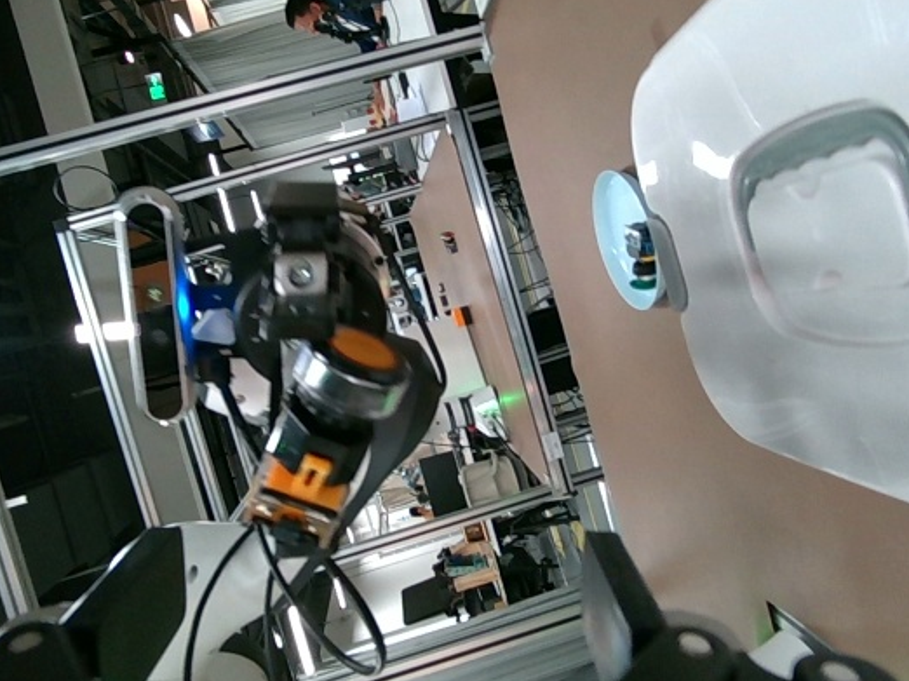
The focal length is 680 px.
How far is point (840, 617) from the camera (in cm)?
64.2
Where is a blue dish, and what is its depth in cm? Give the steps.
Position in the image: (617, 194)
Opposite edges: (609, 172), (641, 309)
Apparent size = sqrt((641 - 609)^2 + (309 - 172)^2) = 141 px
Physical size ≈ 18.7 cm
Distance from the camera = focal length * physical size / apparent size = 680 * 18.7 / 141 = 90.2 cm
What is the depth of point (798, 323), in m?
0.315
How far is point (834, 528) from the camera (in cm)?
61.1
